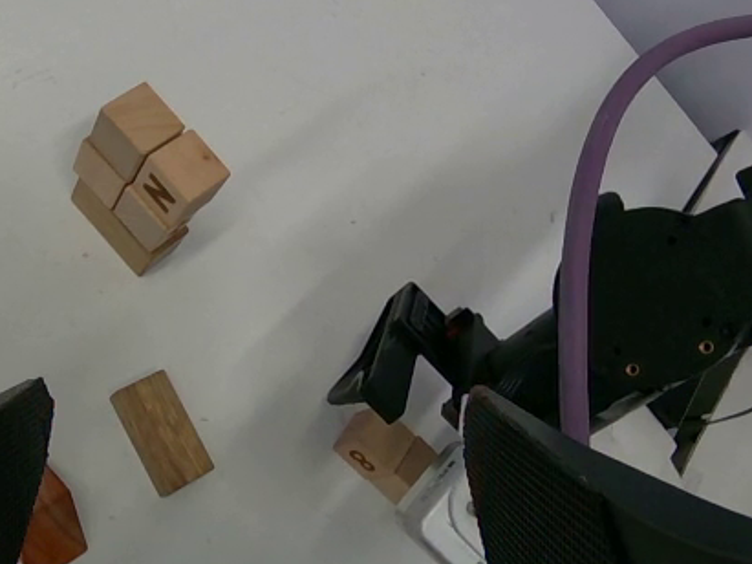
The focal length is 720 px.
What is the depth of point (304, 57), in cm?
51.9
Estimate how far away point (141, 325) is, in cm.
40.0
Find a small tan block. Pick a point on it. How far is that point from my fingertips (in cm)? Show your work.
Where the fingertips would meet: at (252, 395), depth: about 14.9 cm
Small tan block: at (134, 123), depth: about 33.5 cm
Ahead = object depth - fingertip depth = 33.5 - 14.9 = 18.6 cm
Right of the fingertips: about -6.3 cm
Down from the fingertips: about -10.5 cm
Straight-line distance = sqrt(ahead^2 + right^2 + down^2) = sqrt(18.6^2 + (-6.3)^2 + (-10.5)^2) = 22.3 cm
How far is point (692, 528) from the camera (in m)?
0.076
